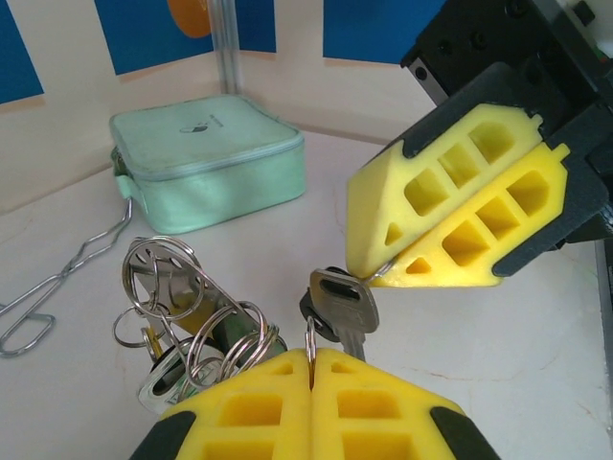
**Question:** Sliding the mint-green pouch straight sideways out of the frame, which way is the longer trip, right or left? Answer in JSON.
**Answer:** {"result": "right"}

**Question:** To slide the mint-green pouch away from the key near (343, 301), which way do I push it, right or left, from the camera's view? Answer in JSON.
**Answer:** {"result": "left"}

